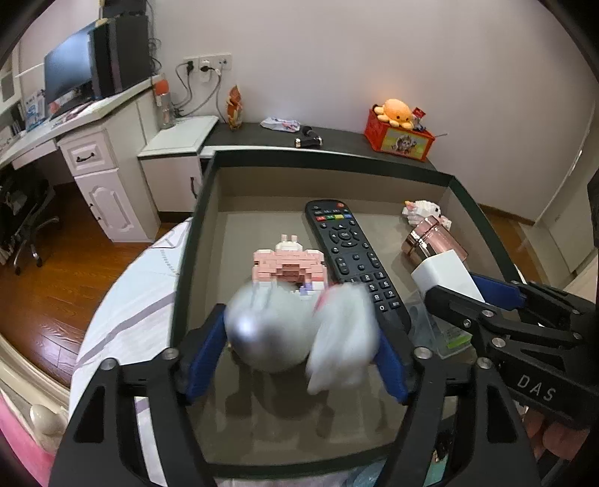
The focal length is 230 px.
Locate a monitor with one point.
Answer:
(71, 71)

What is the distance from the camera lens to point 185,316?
4.48 inches

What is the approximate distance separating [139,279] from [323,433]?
0.186 meters

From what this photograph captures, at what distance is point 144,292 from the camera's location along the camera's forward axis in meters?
0.159

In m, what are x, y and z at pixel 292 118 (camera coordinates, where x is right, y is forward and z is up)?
(-0.007, 1.101, 0.685)

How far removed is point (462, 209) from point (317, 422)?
0.873ft

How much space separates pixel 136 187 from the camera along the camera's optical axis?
2.750 ft

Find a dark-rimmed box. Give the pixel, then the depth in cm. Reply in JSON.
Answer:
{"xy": [195, 232], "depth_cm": 14.2}

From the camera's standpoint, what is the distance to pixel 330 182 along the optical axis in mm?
230

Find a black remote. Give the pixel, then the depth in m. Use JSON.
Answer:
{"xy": [352, 255], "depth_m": 0.183}

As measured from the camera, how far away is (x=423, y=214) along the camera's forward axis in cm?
20.6

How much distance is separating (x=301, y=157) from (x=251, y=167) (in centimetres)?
4.8

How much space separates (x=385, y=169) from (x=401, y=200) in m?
0.051

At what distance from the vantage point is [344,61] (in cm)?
84.9

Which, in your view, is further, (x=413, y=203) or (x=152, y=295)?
(x=413, y=203)

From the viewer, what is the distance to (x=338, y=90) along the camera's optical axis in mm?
979

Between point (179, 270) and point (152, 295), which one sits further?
point (152, 295)

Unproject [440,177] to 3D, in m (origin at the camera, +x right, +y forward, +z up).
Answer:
(0.180, 0.234, 0.085)

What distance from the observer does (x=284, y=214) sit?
0.740 feet

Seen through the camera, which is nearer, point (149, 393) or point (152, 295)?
point (149, 393)
